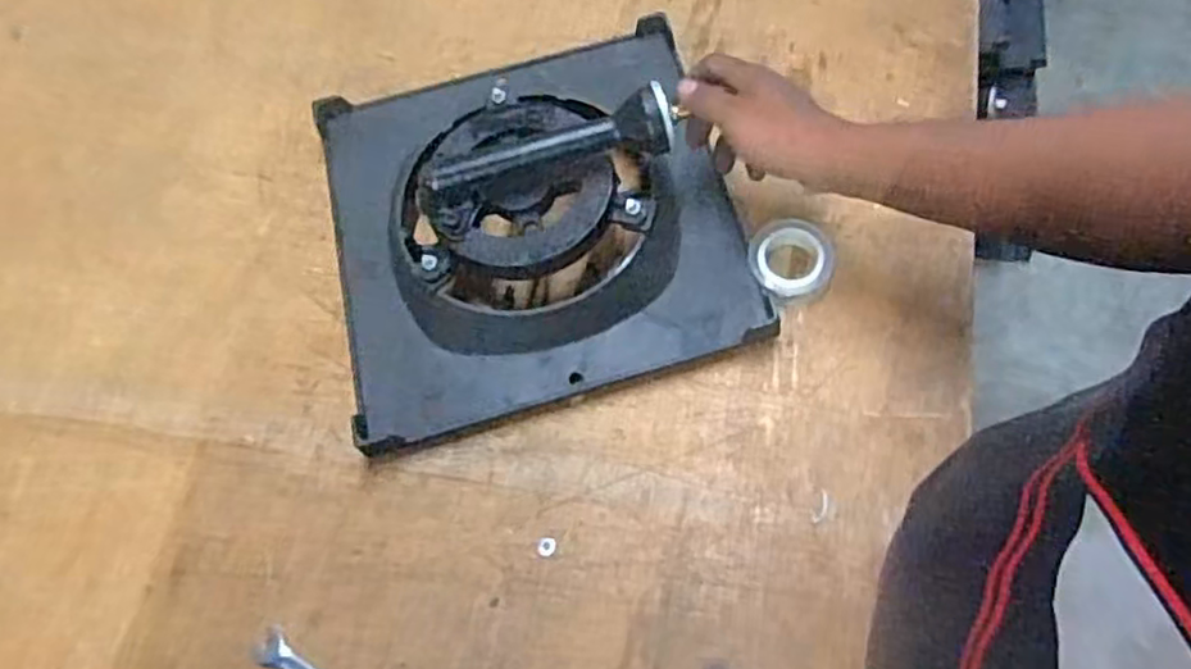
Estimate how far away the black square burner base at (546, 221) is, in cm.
62.5
